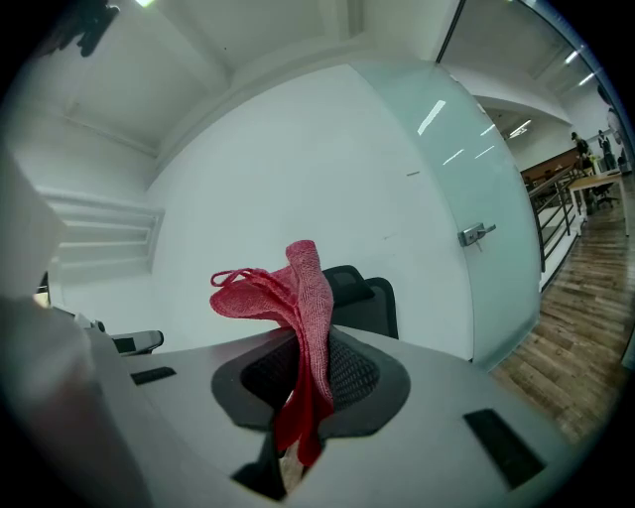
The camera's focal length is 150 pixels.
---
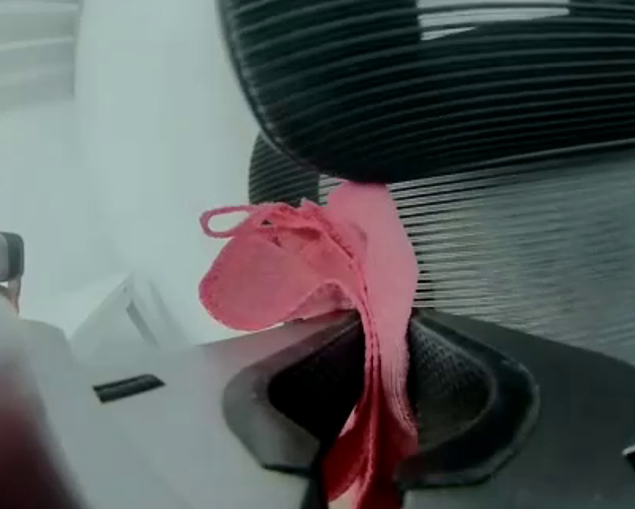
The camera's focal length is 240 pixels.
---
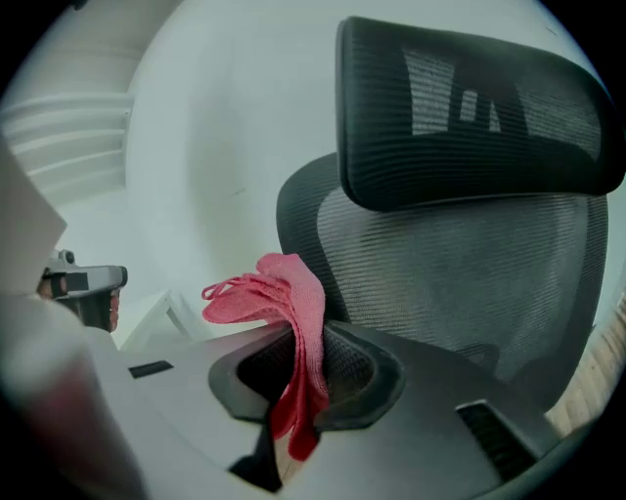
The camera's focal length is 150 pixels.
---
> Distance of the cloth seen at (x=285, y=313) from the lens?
The depth is 3.7 in.
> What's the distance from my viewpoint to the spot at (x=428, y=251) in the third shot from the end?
The spot at (x=428, y=251) in the third shot from the end sits about 27.3 in away.
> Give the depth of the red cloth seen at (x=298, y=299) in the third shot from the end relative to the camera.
That's 3.9 in.
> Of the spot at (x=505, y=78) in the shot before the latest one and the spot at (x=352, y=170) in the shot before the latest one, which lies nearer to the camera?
It looks like the spot at (x=505, y=78) in the shot before the latest one is nearer.
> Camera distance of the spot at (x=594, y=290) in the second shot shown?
The spot at (x=594, y=290) in the second shot shown sits about 2.6 in away.
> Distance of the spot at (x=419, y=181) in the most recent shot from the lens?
3.0 in from the camera.
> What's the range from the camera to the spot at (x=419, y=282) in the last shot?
Estimated at 4.8 in.
